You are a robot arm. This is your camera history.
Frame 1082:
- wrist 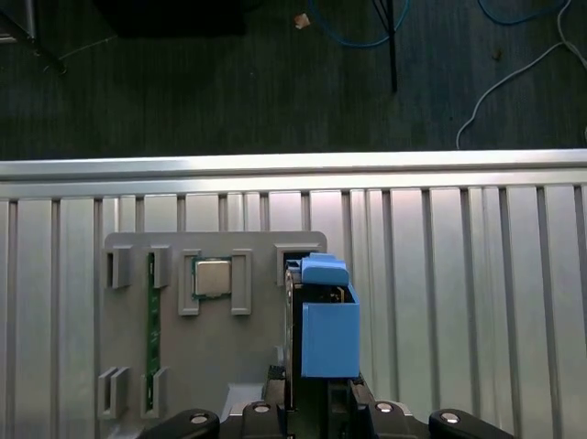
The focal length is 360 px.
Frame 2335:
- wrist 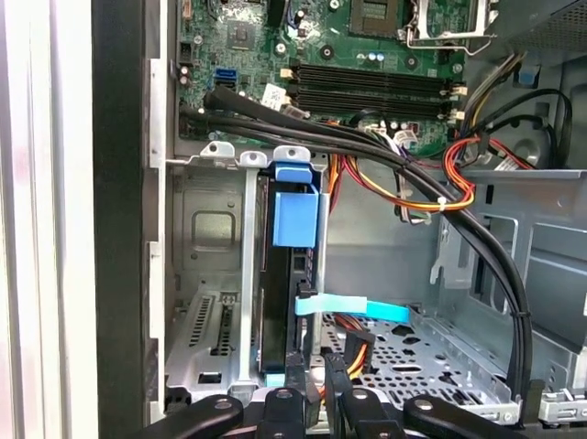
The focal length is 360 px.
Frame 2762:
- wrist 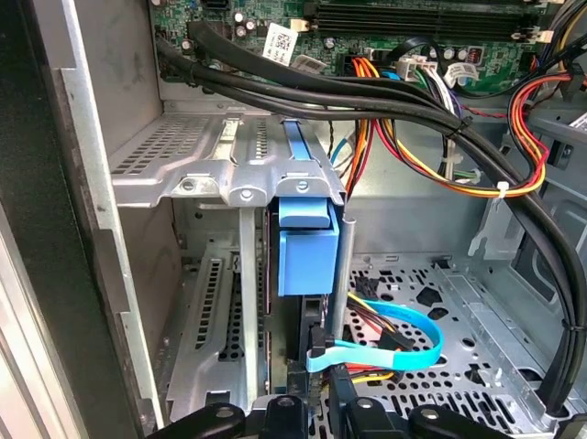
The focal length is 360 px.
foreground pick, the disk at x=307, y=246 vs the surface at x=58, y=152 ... surface at x=58, y=152
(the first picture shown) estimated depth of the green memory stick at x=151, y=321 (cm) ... 30.7
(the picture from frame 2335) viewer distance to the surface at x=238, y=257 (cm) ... 33.0
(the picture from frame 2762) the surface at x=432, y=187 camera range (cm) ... 29.7
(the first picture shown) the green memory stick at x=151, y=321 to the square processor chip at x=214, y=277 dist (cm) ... 6.4
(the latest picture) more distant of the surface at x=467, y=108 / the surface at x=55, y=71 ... surface at x=467, y=108
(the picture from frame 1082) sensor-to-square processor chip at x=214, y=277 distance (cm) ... 32.3
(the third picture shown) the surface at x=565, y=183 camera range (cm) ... 21.7
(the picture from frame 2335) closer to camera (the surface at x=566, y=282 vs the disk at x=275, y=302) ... disk at x=275, y=302
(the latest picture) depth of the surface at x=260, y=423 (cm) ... 10.7
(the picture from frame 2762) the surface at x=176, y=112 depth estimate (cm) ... 24.5
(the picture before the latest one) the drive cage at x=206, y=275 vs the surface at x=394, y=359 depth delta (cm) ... 6.6
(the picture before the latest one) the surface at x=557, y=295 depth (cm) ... 27.0
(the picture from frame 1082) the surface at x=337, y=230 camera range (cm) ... 34.8
